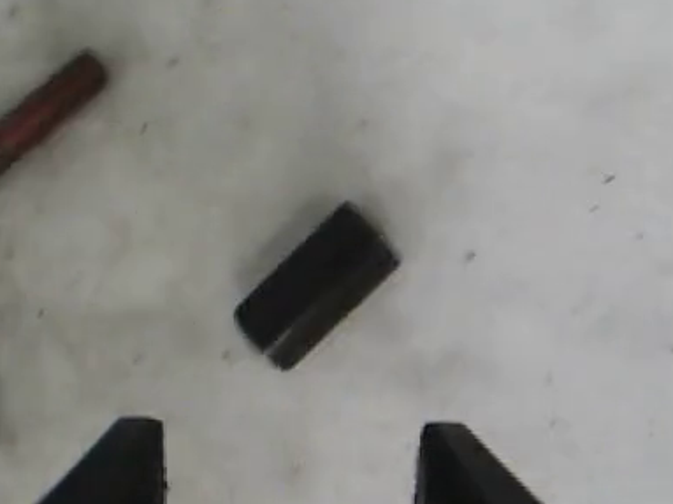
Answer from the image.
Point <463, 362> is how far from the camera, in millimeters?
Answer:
Roughly 191 mm from the viewpoint.
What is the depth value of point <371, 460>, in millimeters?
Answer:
Estimated at 194 mm.
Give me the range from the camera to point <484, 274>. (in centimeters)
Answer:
It's about 18.9 cm away.
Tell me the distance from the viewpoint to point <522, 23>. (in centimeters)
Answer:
It's roughly 18.5 cm from the lens.
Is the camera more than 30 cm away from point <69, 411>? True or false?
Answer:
False.
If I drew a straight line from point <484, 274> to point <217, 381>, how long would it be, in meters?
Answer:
0.064 m
